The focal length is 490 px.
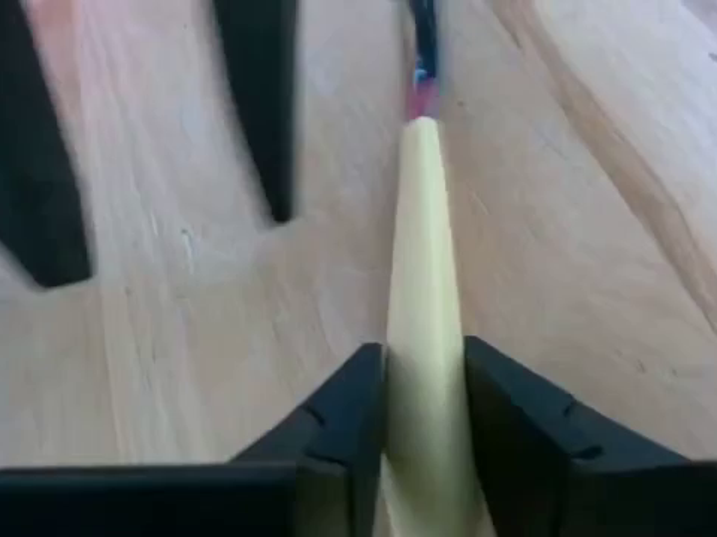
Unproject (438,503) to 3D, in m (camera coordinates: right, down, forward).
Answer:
(0.015, 0.045, 0.091)

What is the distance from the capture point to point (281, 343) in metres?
0.106

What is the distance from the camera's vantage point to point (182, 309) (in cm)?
11.2

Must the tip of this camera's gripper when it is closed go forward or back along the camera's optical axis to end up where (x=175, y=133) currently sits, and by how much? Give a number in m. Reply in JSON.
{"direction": "forward", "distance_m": 0.021}

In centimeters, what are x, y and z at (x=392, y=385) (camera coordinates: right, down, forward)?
(0.7, 2.4, 10.1)

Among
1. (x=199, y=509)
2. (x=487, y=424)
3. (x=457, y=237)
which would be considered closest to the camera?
(x=199, y=509)

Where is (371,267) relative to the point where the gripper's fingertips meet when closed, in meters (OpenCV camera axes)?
(-0.010, -0.020, 0.002)

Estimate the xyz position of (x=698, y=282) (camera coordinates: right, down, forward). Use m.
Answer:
(0.069, 0.003, 0.095)

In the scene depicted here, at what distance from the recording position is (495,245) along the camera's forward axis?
0.104 metres

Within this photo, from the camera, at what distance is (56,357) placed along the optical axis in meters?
0.114

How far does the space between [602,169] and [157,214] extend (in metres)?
0.105

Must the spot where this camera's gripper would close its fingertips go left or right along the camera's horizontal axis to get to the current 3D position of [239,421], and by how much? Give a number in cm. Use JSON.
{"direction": "left", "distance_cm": 3.8}

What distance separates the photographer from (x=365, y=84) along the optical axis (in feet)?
0.408

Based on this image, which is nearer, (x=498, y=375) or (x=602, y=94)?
(x=498, y=375)

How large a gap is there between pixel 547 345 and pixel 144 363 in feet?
0.289

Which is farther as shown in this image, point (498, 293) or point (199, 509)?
point (498, 293)

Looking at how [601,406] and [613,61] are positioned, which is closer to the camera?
[601,406]

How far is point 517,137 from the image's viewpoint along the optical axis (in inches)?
4.35

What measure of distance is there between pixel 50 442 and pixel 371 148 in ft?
0.327

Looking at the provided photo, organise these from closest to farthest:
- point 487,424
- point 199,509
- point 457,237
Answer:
point 199,509, point 487,424, point 457,237

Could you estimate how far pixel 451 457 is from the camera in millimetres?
93

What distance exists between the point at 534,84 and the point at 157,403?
4.46 inches

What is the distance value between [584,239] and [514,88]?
41 mm

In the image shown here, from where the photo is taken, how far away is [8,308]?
0.395ft

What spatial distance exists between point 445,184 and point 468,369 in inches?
1.71

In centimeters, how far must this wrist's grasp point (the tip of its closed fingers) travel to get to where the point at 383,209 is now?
3.5

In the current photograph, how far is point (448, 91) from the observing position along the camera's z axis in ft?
0.388
